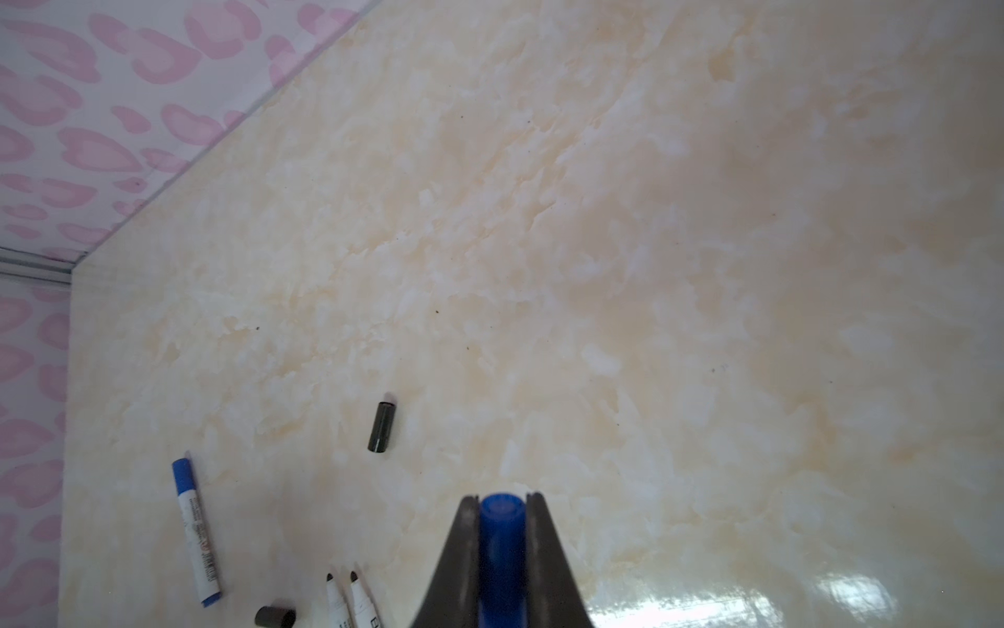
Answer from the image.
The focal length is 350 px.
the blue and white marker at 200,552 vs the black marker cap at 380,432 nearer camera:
black marker cap
